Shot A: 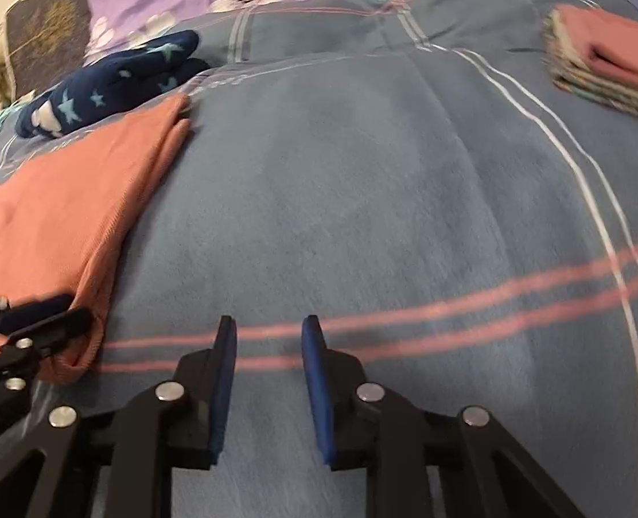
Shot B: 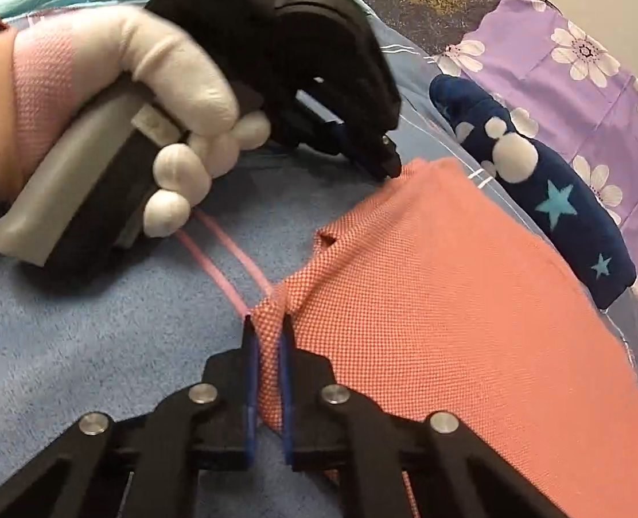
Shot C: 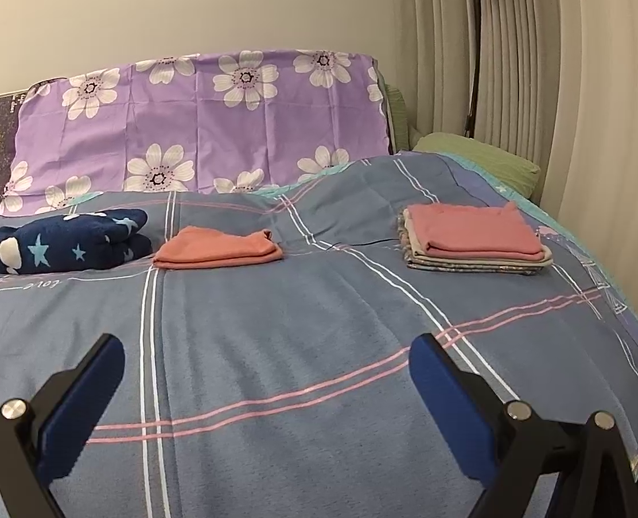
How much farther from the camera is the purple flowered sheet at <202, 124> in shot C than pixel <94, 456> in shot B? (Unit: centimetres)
104.5 cm
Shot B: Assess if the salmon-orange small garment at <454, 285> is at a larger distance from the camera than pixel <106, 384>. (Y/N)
Y
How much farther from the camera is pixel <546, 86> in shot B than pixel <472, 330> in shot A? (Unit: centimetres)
64.8 cm
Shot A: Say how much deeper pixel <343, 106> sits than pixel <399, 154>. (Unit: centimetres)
about 4.8 cm
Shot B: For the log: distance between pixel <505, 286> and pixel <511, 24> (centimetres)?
about 106.3 cm
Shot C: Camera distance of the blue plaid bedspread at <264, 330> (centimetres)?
about 37.4 cm
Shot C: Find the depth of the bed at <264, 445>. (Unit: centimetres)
about 25.3 cm
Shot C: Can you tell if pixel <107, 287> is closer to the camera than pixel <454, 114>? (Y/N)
Y
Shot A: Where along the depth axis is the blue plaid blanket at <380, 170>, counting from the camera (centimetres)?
about 18.5 cm
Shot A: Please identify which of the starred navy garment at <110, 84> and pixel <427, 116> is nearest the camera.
pixel <427, 116>
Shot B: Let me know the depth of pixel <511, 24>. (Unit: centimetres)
about 79.4 cm
